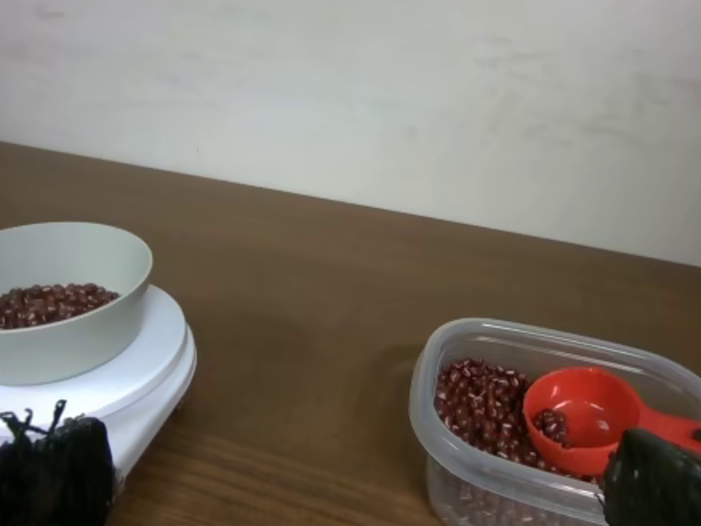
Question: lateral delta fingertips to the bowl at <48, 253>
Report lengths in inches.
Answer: left: 8.4

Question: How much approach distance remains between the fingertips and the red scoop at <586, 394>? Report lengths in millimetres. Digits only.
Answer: 168

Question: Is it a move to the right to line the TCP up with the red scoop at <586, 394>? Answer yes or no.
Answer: Yes.

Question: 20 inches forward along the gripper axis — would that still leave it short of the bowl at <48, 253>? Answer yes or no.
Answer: No.

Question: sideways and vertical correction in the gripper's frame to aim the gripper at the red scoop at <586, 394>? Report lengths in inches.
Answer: right: 4.9, down: 4.9

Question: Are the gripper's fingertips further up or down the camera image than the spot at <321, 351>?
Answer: Down.

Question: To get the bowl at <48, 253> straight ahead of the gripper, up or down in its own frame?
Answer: down

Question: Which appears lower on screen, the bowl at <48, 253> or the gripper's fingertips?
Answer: The gripper's fingertips.

